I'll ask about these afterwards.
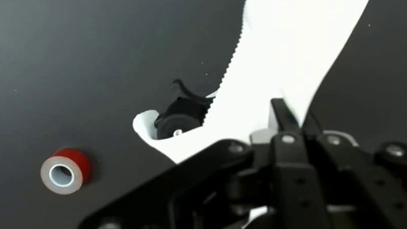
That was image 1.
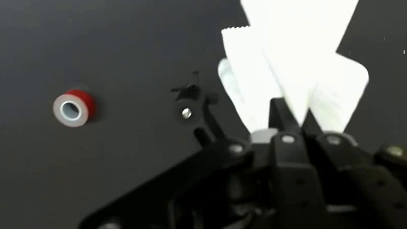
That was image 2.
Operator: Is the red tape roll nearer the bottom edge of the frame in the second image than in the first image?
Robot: No
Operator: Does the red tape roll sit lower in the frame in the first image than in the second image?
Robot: Yes
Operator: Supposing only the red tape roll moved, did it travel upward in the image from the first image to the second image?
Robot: Yes
